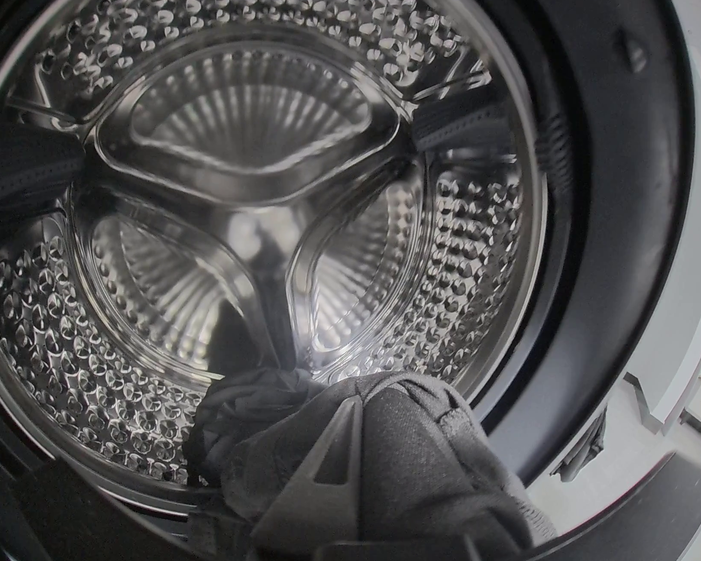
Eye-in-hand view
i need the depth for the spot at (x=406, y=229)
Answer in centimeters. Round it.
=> 36cm.
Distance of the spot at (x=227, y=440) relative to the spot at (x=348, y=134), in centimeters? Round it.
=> 37cm.
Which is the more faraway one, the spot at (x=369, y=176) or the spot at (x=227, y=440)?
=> The spot at (x=369, y=176).
